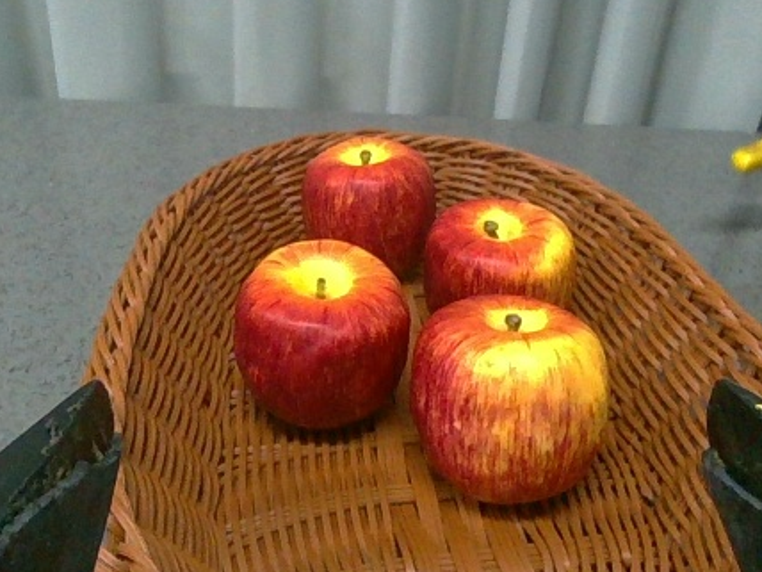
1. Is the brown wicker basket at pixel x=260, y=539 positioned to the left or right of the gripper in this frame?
left
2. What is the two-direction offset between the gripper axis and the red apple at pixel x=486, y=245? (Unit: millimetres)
57 to the right, 84 down
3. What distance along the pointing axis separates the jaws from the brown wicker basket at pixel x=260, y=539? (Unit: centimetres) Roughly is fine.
8
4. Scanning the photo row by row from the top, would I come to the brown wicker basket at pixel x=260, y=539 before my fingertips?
no
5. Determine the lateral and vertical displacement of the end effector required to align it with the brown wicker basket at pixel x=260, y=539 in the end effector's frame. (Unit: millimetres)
34 to the left, 138 down
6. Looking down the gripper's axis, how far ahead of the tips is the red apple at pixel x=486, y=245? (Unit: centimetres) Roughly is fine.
19
